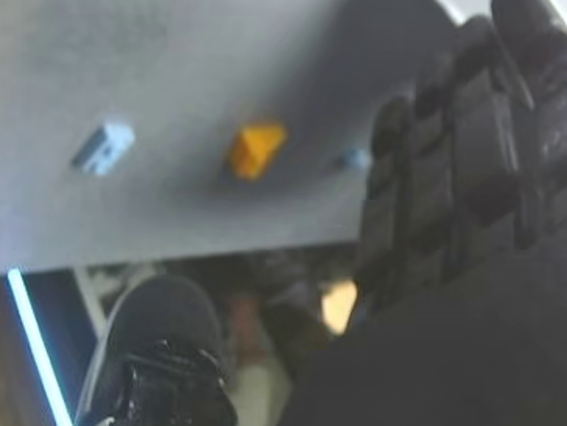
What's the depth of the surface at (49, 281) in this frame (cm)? 68.2
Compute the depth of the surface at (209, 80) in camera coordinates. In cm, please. 29.9
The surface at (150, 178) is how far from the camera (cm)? 37.0
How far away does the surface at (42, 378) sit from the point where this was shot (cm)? 60.4
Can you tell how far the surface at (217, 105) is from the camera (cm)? 32.3
